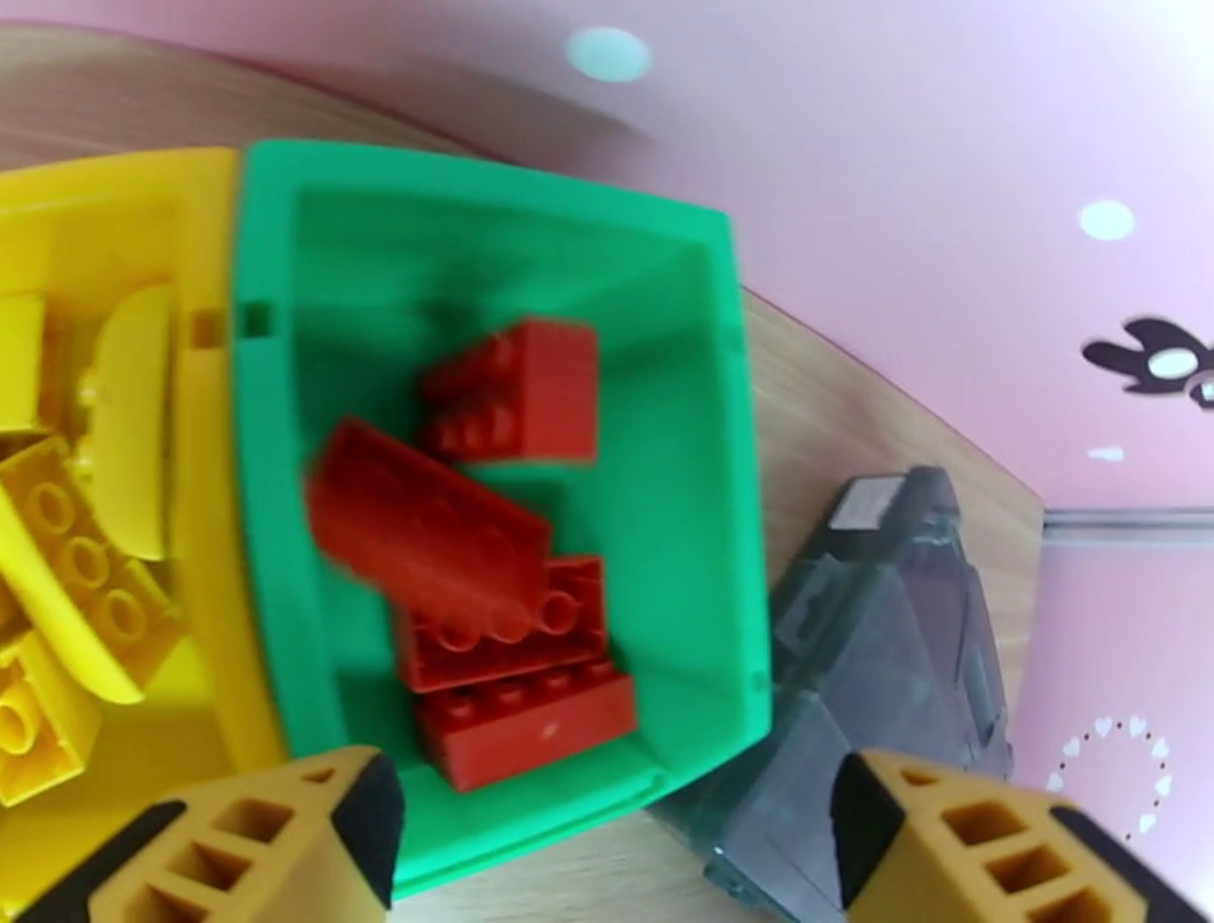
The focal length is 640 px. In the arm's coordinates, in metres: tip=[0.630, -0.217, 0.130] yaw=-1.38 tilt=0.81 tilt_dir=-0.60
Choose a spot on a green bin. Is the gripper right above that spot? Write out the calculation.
Green bin: at (486, 228)
Going straight down, the gripper lands at: (423, 669)
Gap right in the image ~ -0.004 m
Gap up in the image ~ 0.103 m
Image right, in the arm's axes = (cos(yaw), sin(yaw)) = (cos(-1.38), sin(-1.38)) = (0.190, -0.982)
Image up, in the arm's axes = (-sin(yaw), cos(yaw)) = (0.982, 0.190)
Move = gap right * image right + gap up * image up = -0.004 * (0.190, -0.982) + 0.103 * (0.982, 0.190) = (0.100, 0.023) m
Goal = tip + move = (0.630, -0.217) + (0.100, 0.023) = (0.730, -0.194) m
Distance to move = sqrt(0.100**2 + 0.023**2) = 0.103 m
Lined up (within 0.02 m)? 0.103 >= 0.02, so no
